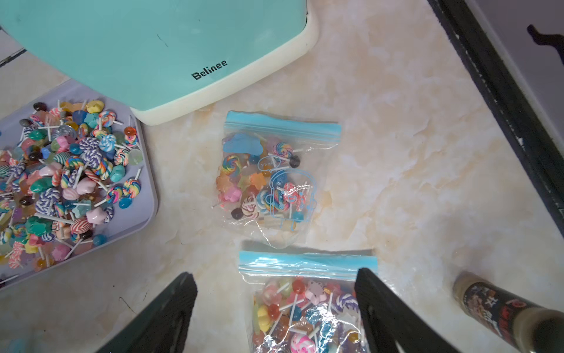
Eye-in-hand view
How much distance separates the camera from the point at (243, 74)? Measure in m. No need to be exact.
approx. 0.26 metres

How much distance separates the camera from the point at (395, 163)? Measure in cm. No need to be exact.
approx. 24 centimetres

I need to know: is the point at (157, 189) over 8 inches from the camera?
yes

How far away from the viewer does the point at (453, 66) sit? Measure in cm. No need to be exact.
approx. 24 centimetres

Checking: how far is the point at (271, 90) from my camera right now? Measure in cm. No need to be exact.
approx. 28 centimetres

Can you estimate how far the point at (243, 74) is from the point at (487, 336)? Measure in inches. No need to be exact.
approx. 15 inches

